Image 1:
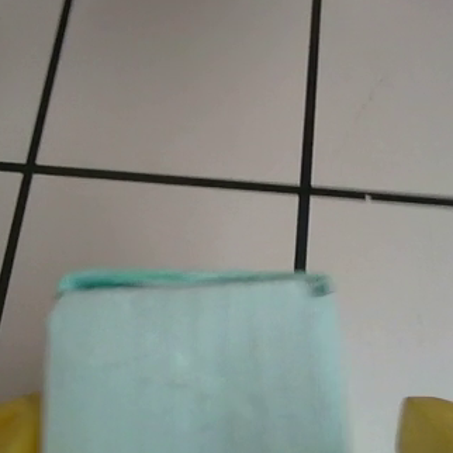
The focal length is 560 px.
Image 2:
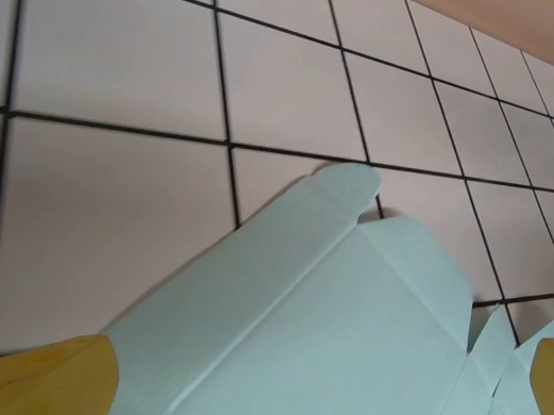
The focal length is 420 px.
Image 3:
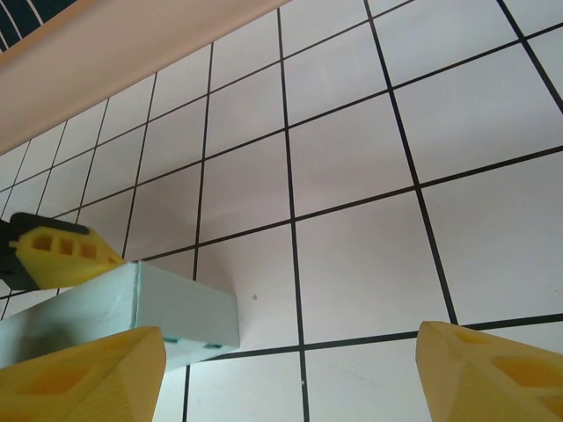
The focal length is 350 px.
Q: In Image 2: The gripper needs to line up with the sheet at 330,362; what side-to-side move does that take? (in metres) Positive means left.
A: -0.004
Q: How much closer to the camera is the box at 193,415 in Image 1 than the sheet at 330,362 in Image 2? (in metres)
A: 0.130
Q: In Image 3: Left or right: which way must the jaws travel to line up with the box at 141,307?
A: left
